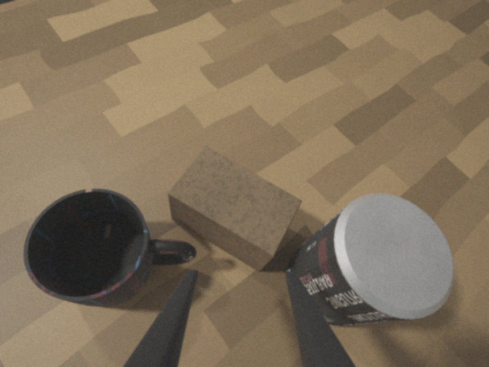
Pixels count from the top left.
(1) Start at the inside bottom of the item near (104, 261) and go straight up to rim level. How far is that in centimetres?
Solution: 6.2
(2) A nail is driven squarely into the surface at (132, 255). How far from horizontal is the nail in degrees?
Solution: 90
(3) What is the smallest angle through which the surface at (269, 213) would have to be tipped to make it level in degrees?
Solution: 0
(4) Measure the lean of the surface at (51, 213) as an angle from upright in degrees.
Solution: 0
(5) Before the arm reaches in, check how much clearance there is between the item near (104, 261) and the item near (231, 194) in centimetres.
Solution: 1.9
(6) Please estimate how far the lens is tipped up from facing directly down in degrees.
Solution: 28
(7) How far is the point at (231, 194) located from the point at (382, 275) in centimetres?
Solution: 11.5
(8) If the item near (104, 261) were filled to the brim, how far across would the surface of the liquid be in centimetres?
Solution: 6.8
